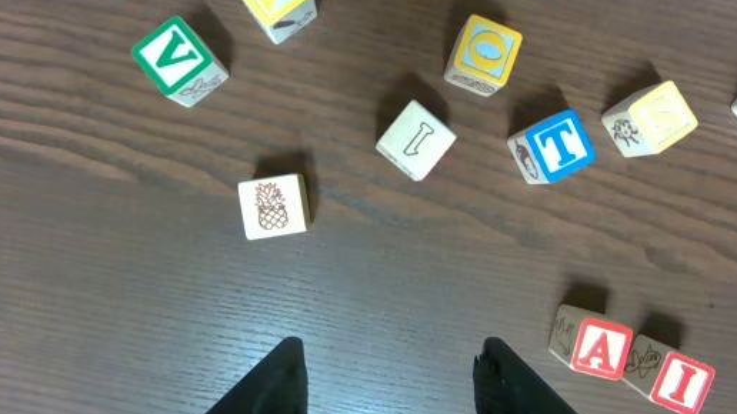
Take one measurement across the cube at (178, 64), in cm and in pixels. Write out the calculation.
Actual span ≈ 3.0 cm
Edge pixels: (156, 83), (203, 44)
Span in the image = √((203 − 156)² + (83 − 44)²) = 61 px
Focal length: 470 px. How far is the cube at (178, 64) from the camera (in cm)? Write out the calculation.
Distance from the camera = focal length × actual span ÷ span in the image = 470 × 3.0 ÷ 61 = 23.1 cm
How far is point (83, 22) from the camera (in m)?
0.256
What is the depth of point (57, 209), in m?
0.256
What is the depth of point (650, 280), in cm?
28.0
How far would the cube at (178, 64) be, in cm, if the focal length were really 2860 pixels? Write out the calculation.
Distance from the camera = focal length × actual span ÷ span in the image = 2860 × 3.0 ÷ 61 = 140.7 cm
